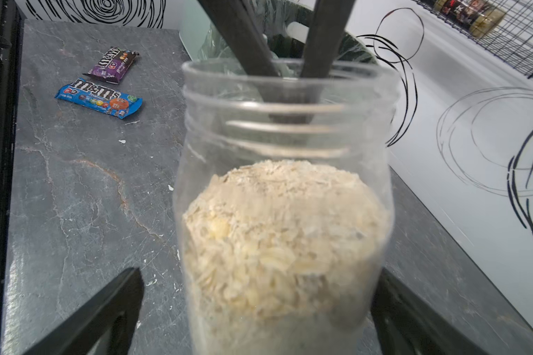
Question: which way does the blue candy packet need to move to get to the jar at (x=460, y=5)? left or right?
Answer: right

Question: From the jar, which vertical direction in the image leads to the blue candy packet? Say up or down.
Answer: down

Question: Is the gripper's fingertip position past the blue candy packet after moving 80 centimetres forward?
Answer: yes

Question: After a forward step of 20 centimetres, would the gripper's fingertips sit beyond the jar?
Answer: no

